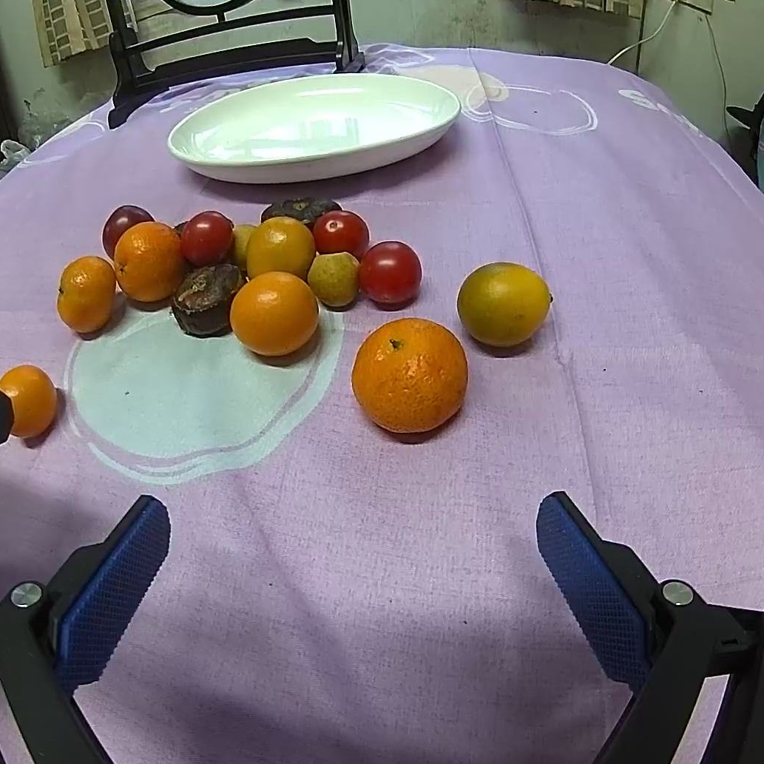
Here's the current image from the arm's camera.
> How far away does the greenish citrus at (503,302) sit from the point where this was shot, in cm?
17.8 centimetres
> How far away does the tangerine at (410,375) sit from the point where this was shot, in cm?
15.5 centimetres
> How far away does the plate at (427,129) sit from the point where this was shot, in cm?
28.1 centimetres
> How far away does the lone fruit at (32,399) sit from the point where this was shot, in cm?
17.4 centimetres
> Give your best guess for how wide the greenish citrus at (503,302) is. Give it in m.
0.039 metres
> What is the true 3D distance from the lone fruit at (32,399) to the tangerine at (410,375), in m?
0.171 metres
